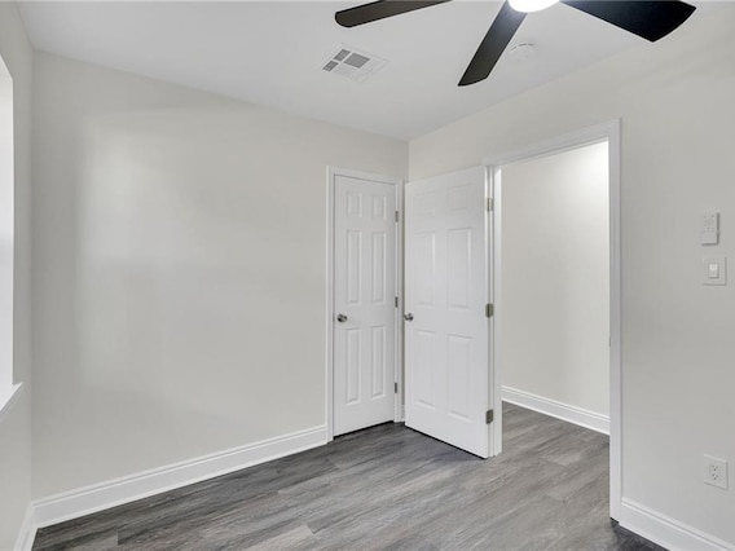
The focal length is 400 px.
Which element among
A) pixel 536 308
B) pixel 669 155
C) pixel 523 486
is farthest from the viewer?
pixel 536 308

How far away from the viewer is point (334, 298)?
124 inches

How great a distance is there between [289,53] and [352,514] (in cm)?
249

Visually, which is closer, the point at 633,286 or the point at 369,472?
the point at 633,286

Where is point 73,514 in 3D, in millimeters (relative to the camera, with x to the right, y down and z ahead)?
(-1552, 1260, 2154)

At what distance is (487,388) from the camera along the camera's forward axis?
2.79 meters

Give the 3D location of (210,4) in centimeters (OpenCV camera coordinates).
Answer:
(-68, -117, 175)

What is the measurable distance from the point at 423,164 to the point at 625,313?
6.46ft

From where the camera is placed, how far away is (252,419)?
9.04 ft

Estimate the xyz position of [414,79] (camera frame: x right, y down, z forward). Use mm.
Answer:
(283, -1170, 2411)

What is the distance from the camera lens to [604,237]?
3.35 metres

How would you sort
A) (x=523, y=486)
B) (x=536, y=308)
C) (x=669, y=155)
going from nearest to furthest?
1. (x=669, y=155)
2. (x=523, y=486)
3. (x=536, y=308)

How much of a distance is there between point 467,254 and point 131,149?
223 cm

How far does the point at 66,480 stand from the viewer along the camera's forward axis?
2.16 metres

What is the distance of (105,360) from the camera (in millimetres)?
2260

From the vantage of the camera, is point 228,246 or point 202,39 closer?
point 202,39

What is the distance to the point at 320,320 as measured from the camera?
3.07 m

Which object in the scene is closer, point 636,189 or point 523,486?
point 636,189

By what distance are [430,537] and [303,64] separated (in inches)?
101

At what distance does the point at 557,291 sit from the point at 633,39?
2.21m

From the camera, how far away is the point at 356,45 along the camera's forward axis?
6.76 ft

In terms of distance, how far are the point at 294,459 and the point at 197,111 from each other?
240 cm

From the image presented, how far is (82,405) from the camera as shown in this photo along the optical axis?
2.20 metres
